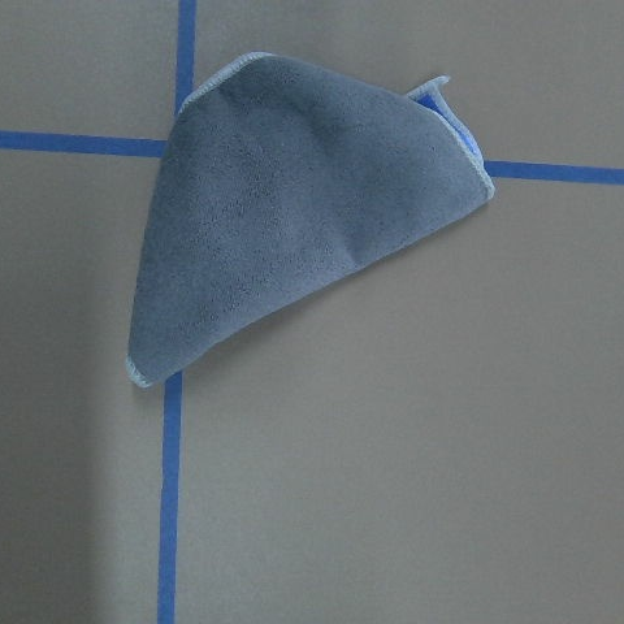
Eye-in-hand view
Measured end to end, the towel is approximately 0.21 meters.
Relative to the camera, the towel sits at a depth of 0.35 meters.
For the towel, the width is 0.13 meters.
